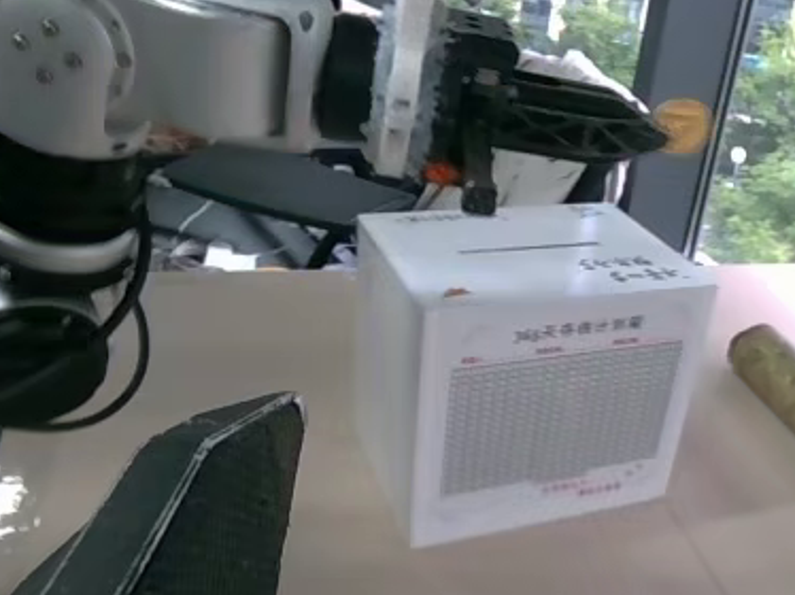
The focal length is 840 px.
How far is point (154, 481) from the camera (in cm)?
7.2
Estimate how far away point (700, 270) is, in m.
0.448
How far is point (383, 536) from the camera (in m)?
0.449
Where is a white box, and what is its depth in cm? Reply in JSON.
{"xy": [534, 336], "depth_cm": 40.8}
